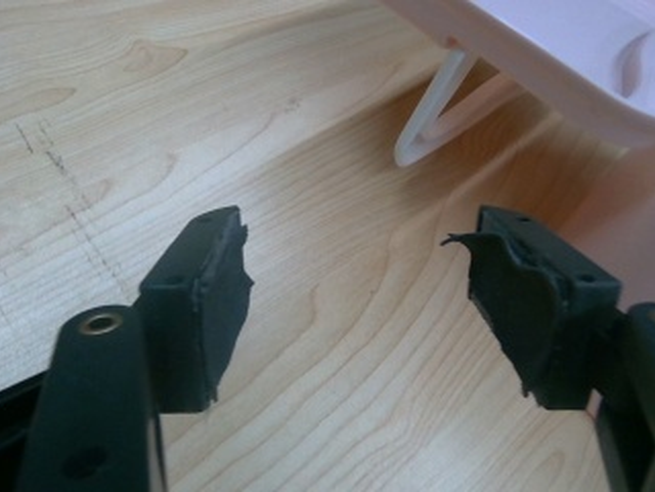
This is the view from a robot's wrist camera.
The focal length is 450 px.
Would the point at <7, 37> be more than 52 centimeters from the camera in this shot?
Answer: no
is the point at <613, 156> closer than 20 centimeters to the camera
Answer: no
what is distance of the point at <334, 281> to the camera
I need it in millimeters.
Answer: ~216 millimeters
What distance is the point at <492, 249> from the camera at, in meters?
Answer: ~0.096 meters
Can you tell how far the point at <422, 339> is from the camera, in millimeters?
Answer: ~215 millimeters
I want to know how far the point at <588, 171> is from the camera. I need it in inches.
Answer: ~12.4 inches
